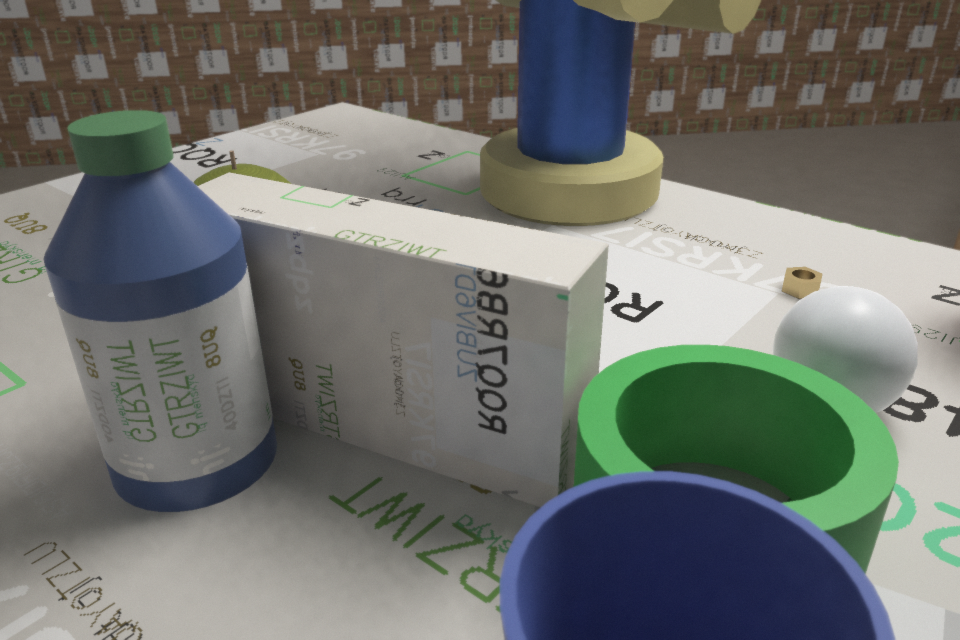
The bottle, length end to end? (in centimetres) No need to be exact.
Looks like 15 centimeters.
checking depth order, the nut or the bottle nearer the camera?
It's the bottle.
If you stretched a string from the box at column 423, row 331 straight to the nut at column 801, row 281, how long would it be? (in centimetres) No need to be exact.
My estimate is 25 centimeters.
